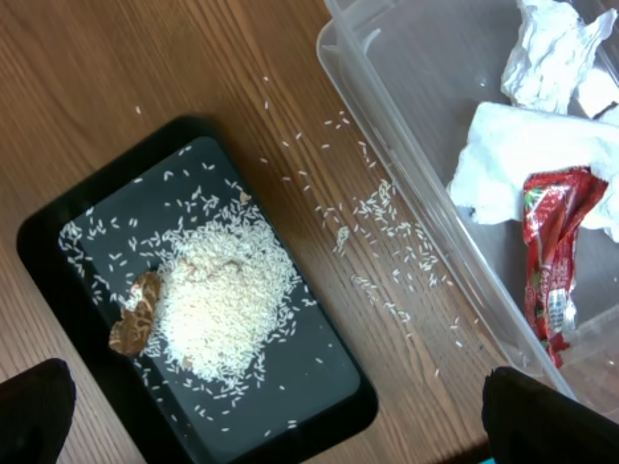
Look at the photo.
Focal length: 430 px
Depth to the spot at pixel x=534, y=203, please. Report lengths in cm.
31.5 centimetres
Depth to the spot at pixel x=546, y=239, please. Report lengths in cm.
31.2 centimetres
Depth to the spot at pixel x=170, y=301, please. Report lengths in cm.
35.7 centimetres
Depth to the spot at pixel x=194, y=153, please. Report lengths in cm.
34.9 centimetres
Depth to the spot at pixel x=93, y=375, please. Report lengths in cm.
33.7 centimetres
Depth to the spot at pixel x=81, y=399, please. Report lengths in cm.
36.9 centimetres
